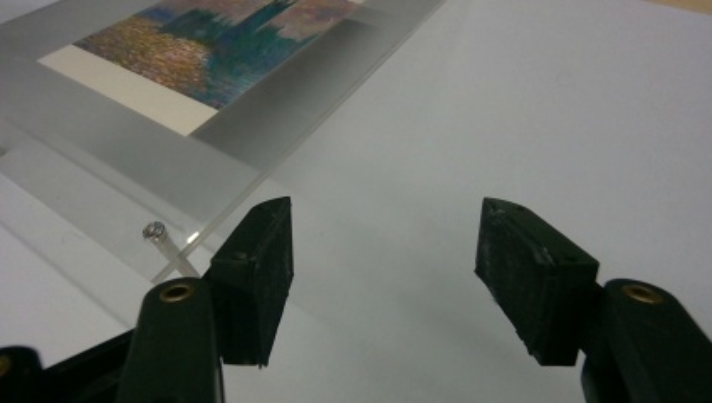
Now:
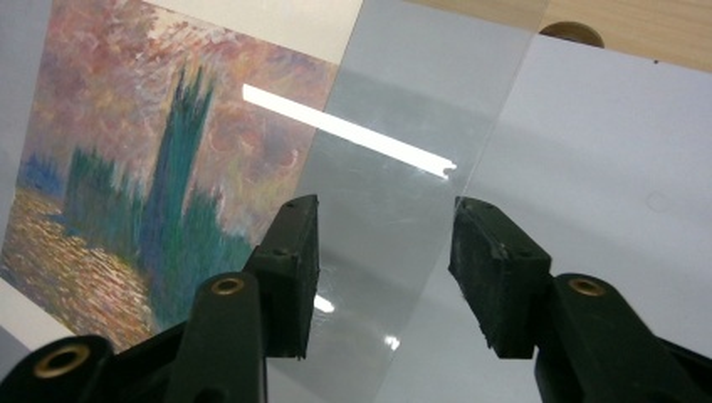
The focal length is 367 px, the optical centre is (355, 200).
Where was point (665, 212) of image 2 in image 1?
[570, 85]
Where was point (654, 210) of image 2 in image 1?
[561, 84]
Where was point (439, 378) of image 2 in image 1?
[354, 209]
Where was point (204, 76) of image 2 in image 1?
out of view
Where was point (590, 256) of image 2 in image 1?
[503, 116]
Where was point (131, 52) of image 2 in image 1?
out of view
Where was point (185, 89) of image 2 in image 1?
out of view
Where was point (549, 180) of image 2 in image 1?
[473, 63]
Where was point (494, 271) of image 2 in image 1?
on the gripper
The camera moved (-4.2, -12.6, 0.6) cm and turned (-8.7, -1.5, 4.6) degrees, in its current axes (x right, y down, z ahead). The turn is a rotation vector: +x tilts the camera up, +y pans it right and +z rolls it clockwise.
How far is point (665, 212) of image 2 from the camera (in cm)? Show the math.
Match in image 1: (570, 85)
Lens distortion: small
Without the rotation = (570, 85) rotated by (8.7, 1.5, -4.6) degrees = (585, -2)
Parallax in y = -2 - 212 = -214 px
Pixels from centre = -2 - 200 = -202 px
Depth = (focal length * move down - pixels from centre * move ahead) / parallax = (367 * (-12.6) - (-202) * 0.6) / (-214) = (-4624.2 - (-121.2)) / (-214) = -4503 / (-214) = 21.0 cm
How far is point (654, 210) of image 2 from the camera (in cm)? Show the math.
Match in image 1: (561, 84)
Lens distortion: small
Without the rotation = (561, 84) rotated by (8.7, 1.5, -4.6) degrees = (575, -2)
Parallax in y = -2 - 210 = -212 px
Pixels from centre = -2 - 200 = -202 px
Depth = (focal length * move down - pixels from centre * move ahead) / parallax = (367 * (-12.6) - (-202) * 0.6) / (-212) = (-4624.2 - (-121.2)) / (-212) = -4503 / (-212) = 21.2 cm
